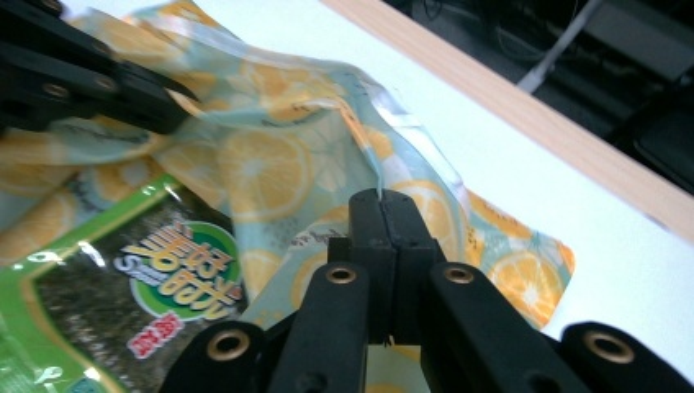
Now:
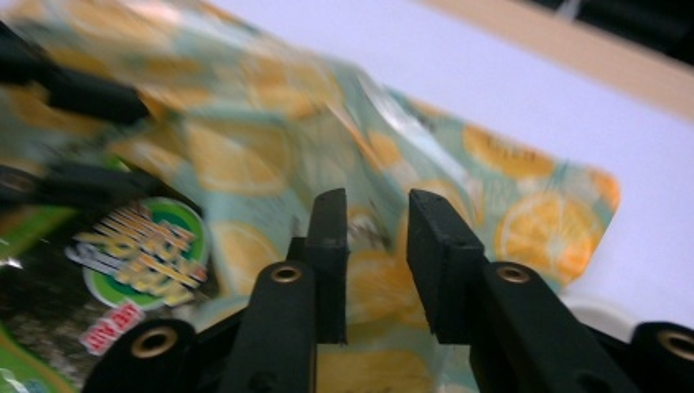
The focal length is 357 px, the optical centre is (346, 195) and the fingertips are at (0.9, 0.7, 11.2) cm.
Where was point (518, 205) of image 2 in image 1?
[507, 256]
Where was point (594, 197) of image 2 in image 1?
[559, 262]
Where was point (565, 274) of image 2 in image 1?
[539, 320]
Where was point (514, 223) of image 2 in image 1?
[504, 270]
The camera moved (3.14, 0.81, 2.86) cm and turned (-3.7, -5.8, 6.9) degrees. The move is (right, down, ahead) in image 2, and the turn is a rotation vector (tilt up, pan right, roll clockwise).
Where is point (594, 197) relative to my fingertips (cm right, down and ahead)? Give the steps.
Match in image 1: (559, 262)
Lens distortion: small
With the camera's turn undone = (559, 262) rotated by (3.7, 5.8, -6.9) degrees = (615, 212)
Parallax in x = 615 - 594 = 21 px
Pixels from centre = 615 - 346 = 269 px
Depth = (focal length * move right - pixels from centre * move ahead) / parallax = (357 * 3.14 - 269 * 2.86) / 21 = (1120.98 - 769.34) / 21 = 351.64 / 21 = 16.7 cm
Right of the camera ~ 11.8 cm
Down from the camera ~ 0.1 cm
Offset = (right, down, depth) - fingertips = (11.8, 0.1, 16.7) - (0.9, 0.7, 11.2) = (10.9, -0.6, 5.5) cm
Between the fingers? no
